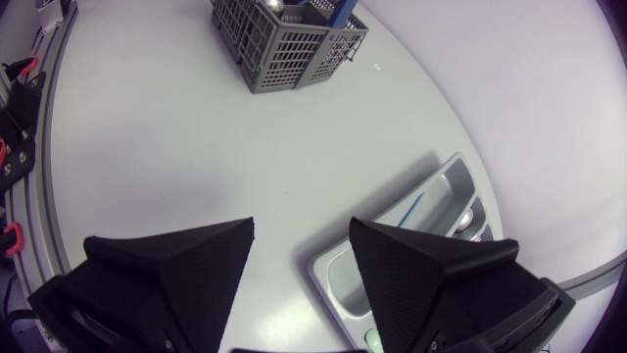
The organizer at column 431, row 210 is at a depth of 33.5 cm.
The direct distance between the basket at column 285, row 34 and the surface at column 244, row 92 works out to 10.7 cm.
In this image, the depth of the basket at column 285, row 34 is roughly 20.0 cm.
The organizer at column 431, row 210 and the surface at column 231, row 161 are 32.5 cm apart.
From the lens, the surface at column 484, row 149 is about 53.1 cm away.
